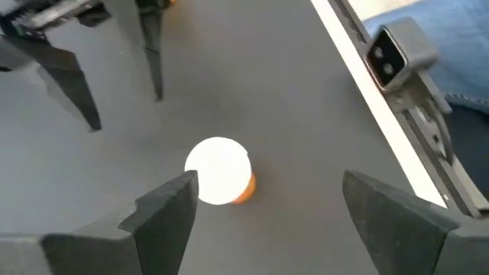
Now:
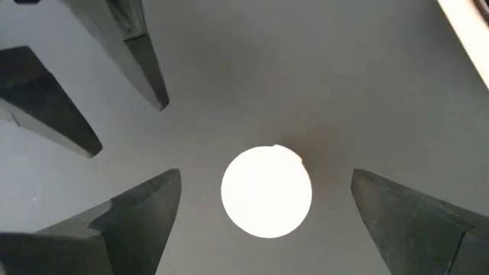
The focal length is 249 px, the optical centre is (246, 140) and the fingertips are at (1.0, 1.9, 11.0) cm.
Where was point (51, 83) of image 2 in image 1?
[80, 76]
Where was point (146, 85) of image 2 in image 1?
[149, 82]
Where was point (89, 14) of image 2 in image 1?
[126, 25]
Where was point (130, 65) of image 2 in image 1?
[142, 63]
